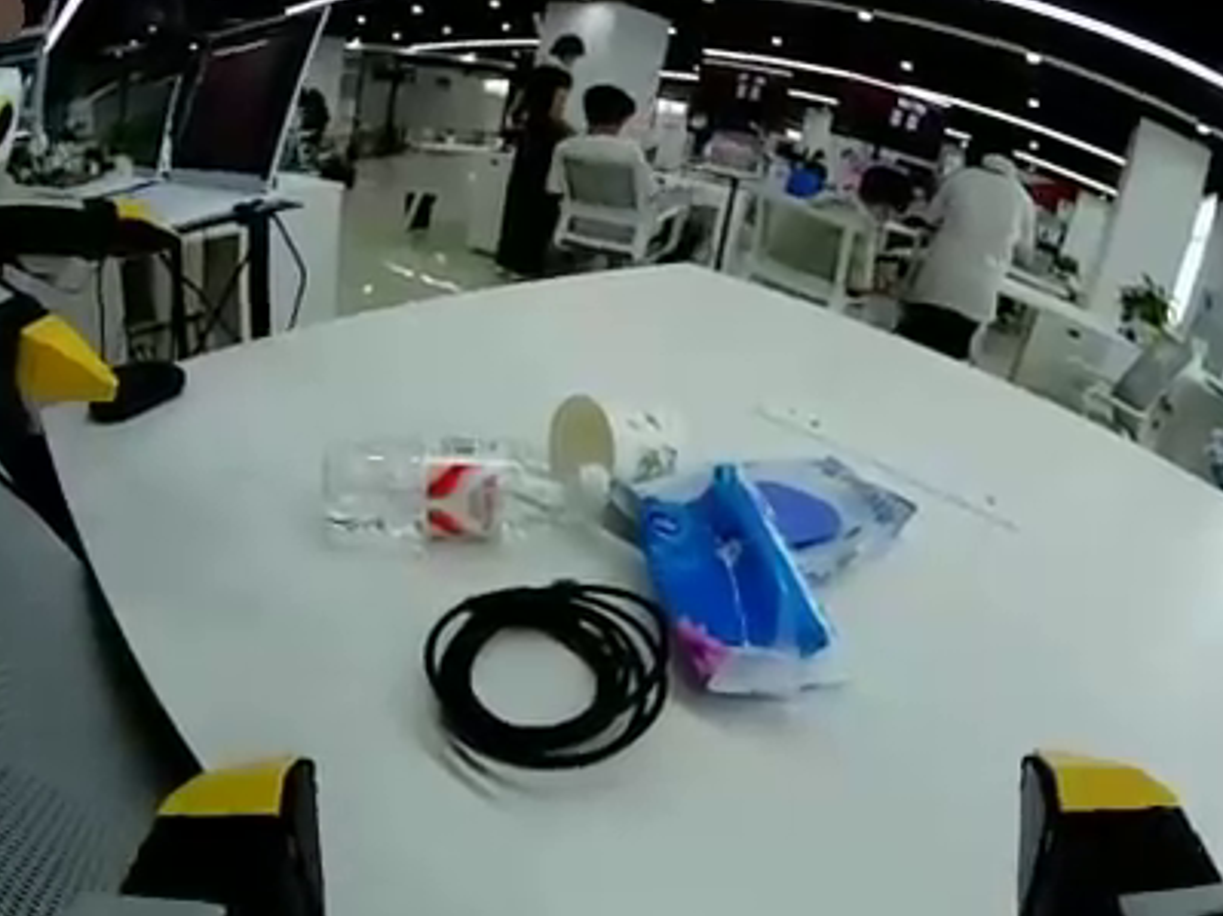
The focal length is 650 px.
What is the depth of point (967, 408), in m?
0.847
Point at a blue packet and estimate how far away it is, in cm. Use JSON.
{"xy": [752, 629], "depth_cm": 31.7}
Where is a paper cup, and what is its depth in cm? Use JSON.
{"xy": [629, 439], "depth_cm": 42.7}
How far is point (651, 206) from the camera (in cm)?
290.0
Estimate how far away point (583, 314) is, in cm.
85.4
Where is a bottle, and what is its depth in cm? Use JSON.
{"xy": [390, 485], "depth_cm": 35.4}
